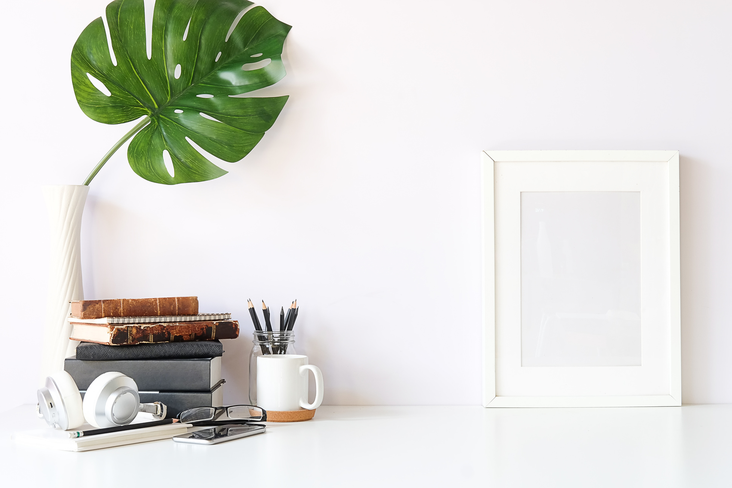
| the brown leather book at (x=154, y=332) real-world length | 0.27 m |
| measured depth of the ribbed vase at (x=62, y=272) | 1.45 m |
| the brown leather book at (x=154, y=332) depth | 1.33 m |
| the white headphone at (x=96, y=401) size along longest axis | 0.18 m |
